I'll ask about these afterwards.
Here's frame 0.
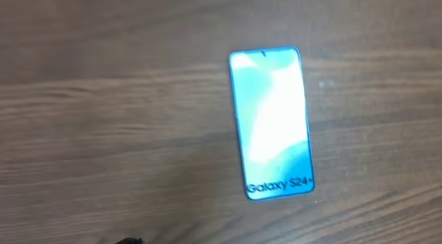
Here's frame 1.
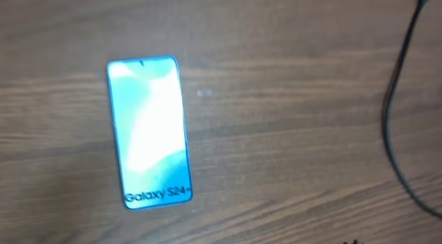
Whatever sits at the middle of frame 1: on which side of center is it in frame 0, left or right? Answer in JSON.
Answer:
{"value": "right"}
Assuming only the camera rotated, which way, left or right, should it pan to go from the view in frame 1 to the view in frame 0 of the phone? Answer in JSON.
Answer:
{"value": "left"}
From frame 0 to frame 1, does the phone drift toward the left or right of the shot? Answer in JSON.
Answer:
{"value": "left"}
